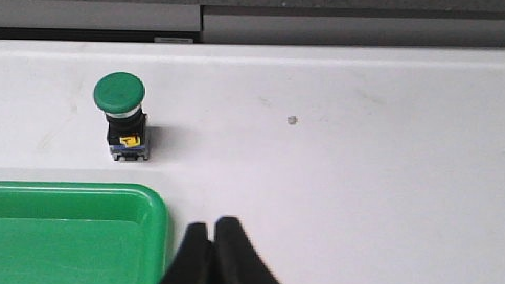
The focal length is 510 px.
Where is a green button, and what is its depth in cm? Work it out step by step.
Pixel: (119, 92)
Opposite edges: (94, 92), (144, 92)
Apparent size = 144 - 94 = 50 px
True size ≈ 3.7 cm
Depth = focal length × true size / apparent size = 510 × 3.7 / 50 = 37.7 cm
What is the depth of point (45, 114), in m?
0.47
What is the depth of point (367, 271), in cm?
38.2
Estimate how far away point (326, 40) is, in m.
0.53
